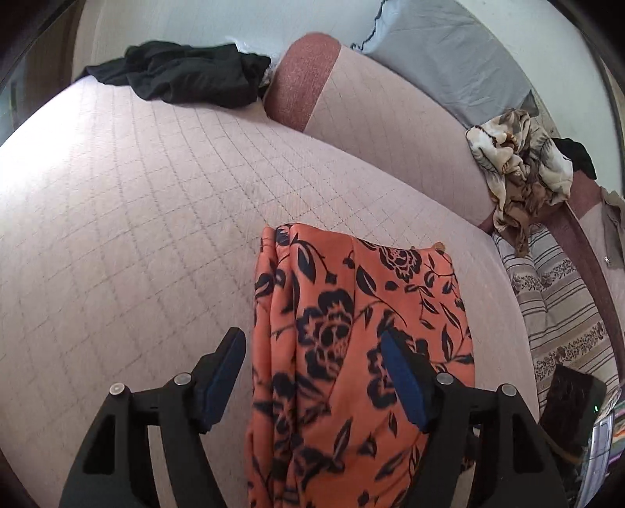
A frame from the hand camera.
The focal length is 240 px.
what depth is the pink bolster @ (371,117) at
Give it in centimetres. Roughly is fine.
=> About 42 cm.
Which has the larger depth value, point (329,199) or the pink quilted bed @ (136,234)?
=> Point (329,199).
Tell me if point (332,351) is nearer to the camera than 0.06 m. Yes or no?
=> No.
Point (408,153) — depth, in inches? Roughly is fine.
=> About 19 in.
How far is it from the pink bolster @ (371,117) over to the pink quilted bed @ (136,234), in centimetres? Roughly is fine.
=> About 47 cm.
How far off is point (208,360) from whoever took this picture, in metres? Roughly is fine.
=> About 0.08 m.
